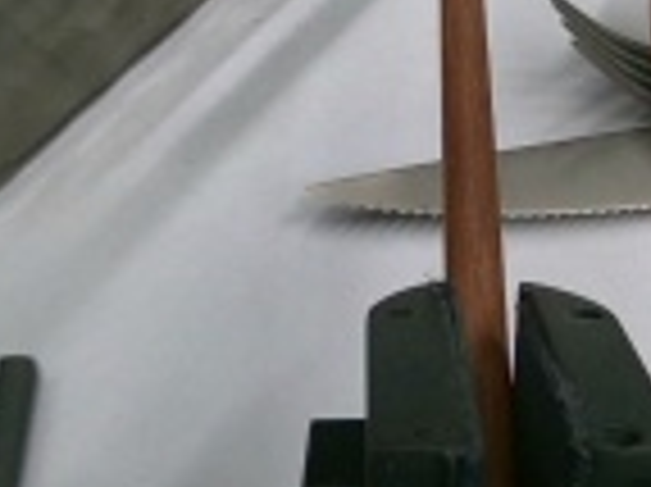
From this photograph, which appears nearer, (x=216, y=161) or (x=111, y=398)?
(x=111, y=398)

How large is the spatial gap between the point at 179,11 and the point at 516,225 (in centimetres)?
8.5

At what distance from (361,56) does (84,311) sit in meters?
0.08

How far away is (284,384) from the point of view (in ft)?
0.55

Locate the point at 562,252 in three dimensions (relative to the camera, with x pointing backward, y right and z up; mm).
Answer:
(-187, 45, -2)

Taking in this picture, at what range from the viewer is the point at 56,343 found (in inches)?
6.74

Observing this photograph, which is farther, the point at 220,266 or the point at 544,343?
the point at 220,266

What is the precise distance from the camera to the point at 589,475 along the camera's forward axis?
72 mm

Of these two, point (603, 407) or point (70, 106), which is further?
point (70, 106)

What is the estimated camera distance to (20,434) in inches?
6.28

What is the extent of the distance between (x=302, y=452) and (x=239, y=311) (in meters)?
0.03

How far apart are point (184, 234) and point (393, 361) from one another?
106 millimetres

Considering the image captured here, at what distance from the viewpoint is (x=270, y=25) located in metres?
0.22

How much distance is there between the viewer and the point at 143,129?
7.90 inches

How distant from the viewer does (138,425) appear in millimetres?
163

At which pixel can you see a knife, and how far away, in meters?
(525, 179), 0.190 meters

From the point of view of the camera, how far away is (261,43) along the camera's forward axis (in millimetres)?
217

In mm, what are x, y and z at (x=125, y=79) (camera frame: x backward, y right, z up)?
(-209, -41, 33)

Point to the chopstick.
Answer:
[466, 102]
